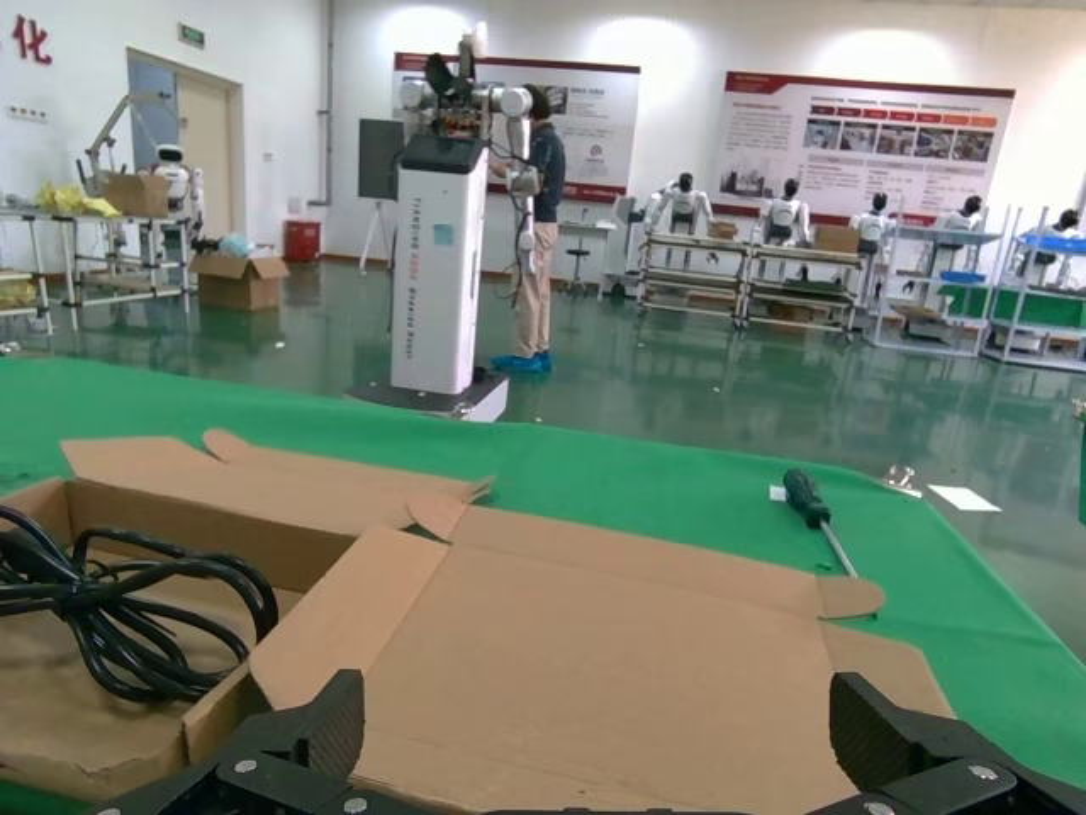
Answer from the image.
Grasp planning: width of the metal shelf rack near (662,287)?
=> 84.1 cm
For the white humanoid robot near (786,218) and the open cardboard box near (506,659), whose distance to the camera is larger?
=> The white humanoid robot
